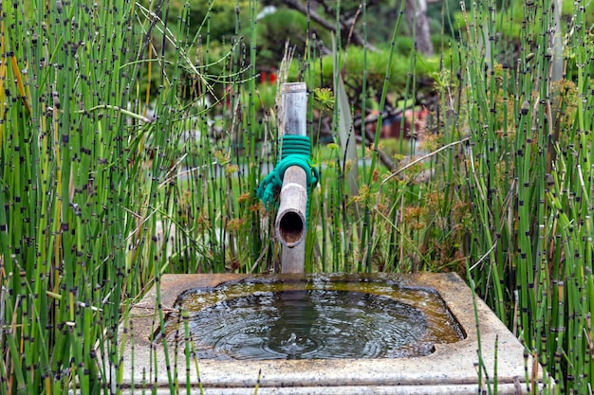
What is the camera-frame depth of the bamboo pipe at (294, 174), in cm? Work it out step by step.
Opposite edges: (297, 82), (288, 273)
True span parallel to the image plane ≈ 35.0 cm
Apparent span = √((297 − 288)² + (273 − 82)²) = 191 px
Focal length ≈ 1780 px
Distance = focal length × true span ÷ apparent span = 1780 × 35.0 ÷ 191 = 326.2 cm
